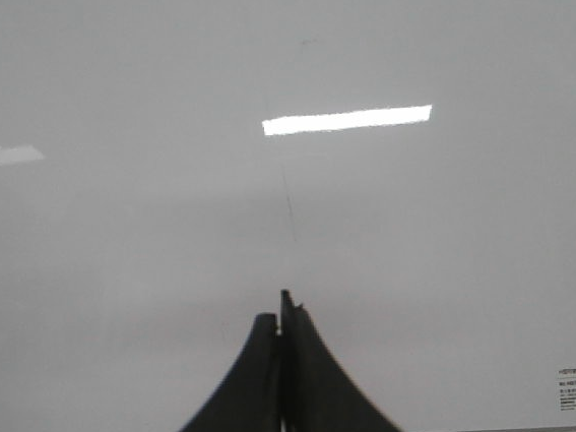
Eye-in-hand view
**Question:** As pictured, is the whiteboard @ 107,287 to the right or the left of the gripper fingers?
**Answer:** left

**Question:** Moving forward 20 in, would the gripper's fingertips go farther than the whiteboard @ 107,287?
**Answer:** yep

